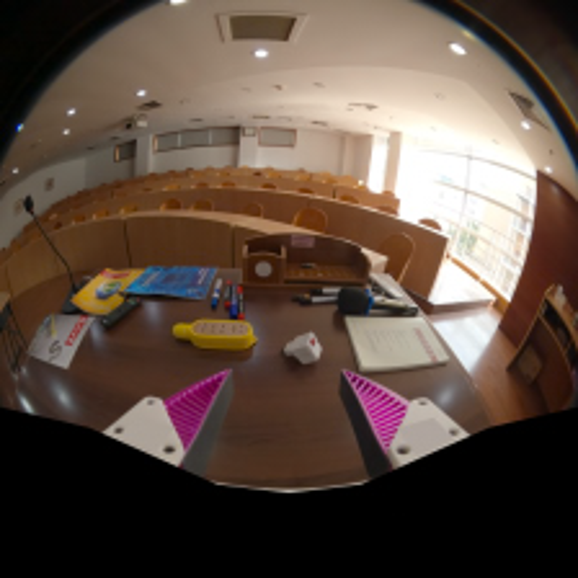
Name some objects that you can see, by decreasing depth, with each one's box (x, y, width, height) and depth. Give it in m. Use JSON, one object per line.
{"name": "wooden chair", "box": [160, 199, 21, 13], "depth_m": 2.977}
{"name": "wooden chair", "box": [188, 199, 26, 13], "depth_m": 2.892}
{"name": "wooden chair", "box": [243, 201, 20, 16], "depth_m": 2.578}
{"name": "wooden chair", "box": [292, 206, 36, 26], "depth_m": 2.526}
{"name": "wooden chair", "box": [377, 232, 38, 52], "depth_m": 1.974}
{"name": "blue booklet", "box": [124, 266, 93, 33], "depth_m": 0.672}
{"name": "wooden desk organizer", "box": [243, 235, 129, 51], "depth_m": 0.660}
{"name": "black microphone", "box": [338, 286, 80, 31], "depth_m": 0.592}
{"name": "yellow booklet", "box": [72, 268, 72, 47], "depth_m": 0.547}
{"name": "black remote control", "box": [101, 297, 38, 33], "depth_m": 0.516}
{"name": "white notebook", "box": [346, 317, 103, 55], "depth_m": 0.494}

